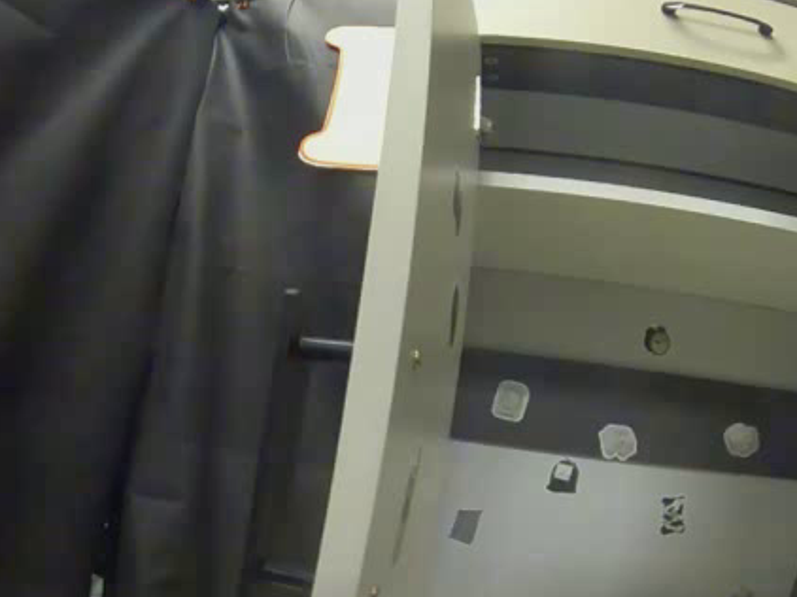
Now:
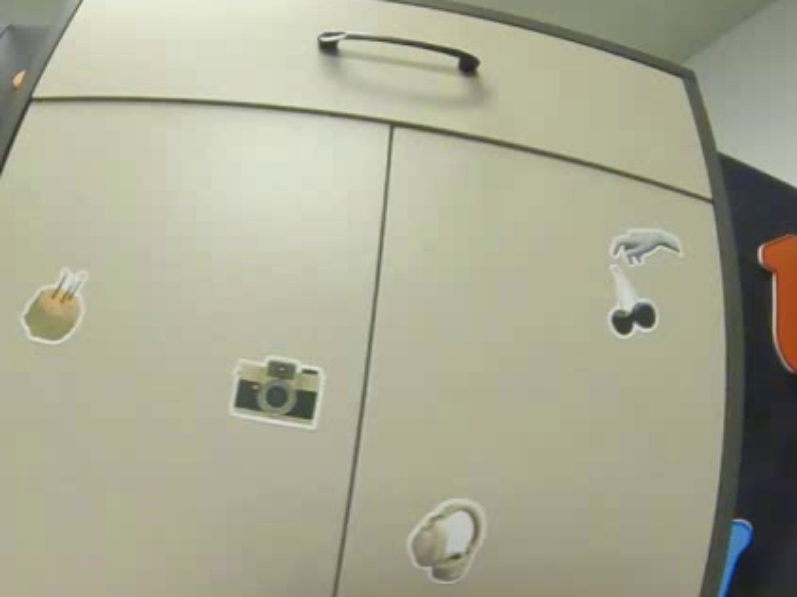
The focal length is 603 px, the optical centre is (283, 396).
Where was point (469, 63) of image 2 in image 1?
[765, 29]
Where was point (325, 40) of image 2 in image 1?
[668, 8]
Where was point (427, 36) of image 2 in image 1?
[732, 12]
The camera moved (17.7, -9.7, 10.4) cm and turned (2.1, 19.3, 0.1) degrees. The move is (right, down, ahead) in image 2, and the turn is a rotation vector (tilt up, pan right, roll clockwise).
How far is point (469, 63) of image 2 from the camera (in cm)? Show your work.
In image 1: (765, 29)
Lens distortion: too large to triangulate
Estimated depth: about 33.9 cm
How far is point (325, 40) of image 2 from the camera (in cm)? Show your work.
In image 1: (668, 8)
Lens distortion: too large to triangulate
Estimated depth: about 34.4 cm
